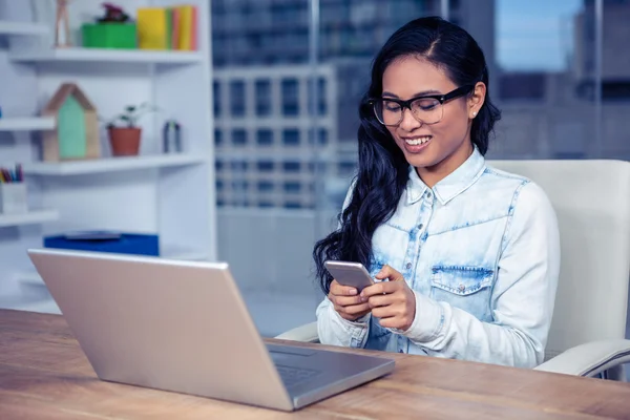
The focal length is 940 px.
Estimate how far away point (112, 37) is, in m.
3.178
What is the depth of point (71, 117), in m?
3.053
